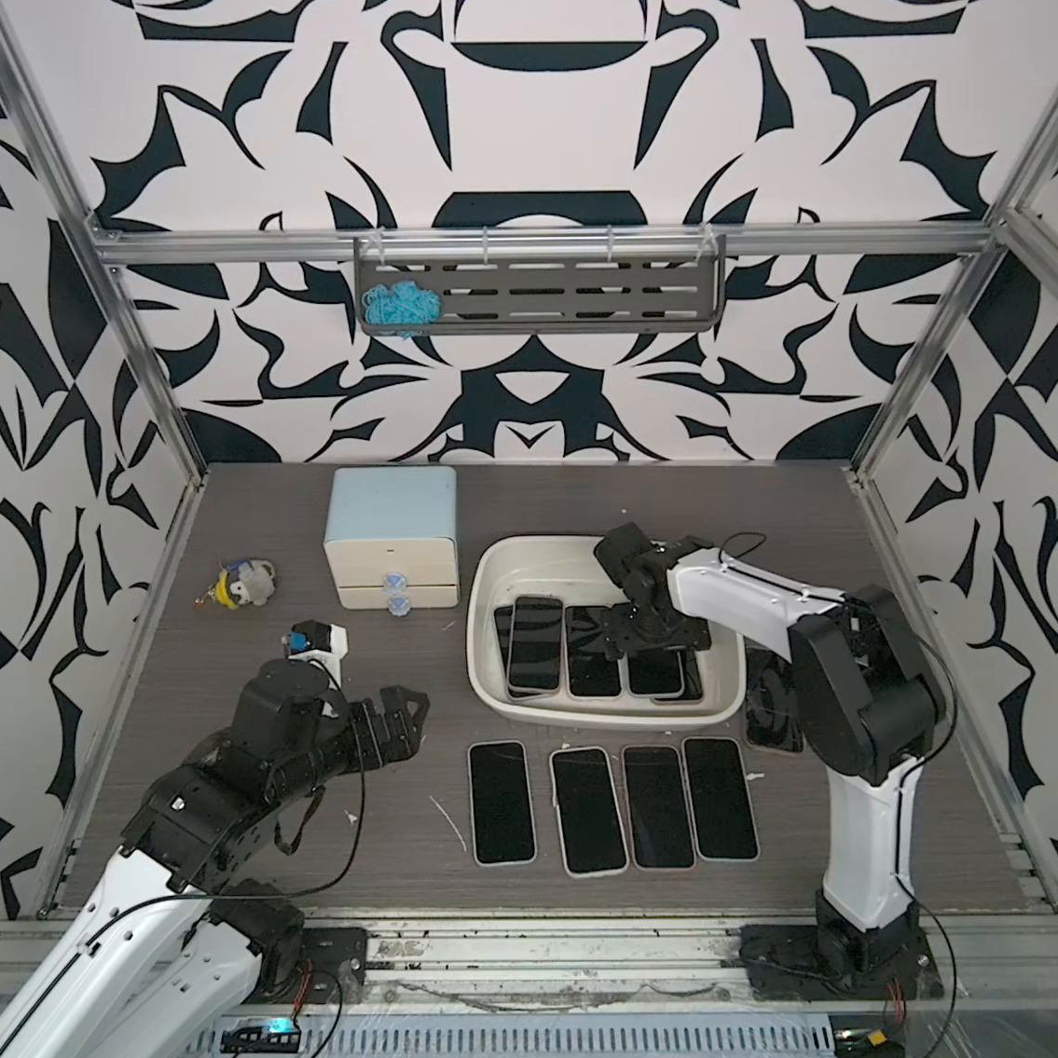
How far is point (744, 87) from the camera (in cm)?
81.4
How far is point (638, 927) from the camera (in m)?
0.79
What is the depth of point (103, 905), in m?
0.47
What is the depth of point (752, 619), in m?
0.62
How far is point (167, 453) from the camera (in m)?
1.19
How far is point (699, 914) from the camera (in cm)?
79.9
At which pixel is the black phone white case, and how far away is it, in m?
(653, 776), 0.904 m
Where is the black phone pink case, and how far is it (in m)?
(499, 770), 0.885 m
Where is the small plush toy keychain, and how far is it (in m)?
(248, 583), 1.017 m
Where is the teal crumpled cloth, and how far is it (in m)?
(404, 306), 0.922 m
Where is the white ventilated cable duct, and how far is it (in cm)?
(515, 1035), 71.7 cm
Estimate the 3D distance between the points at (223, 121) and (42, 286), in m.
0.30
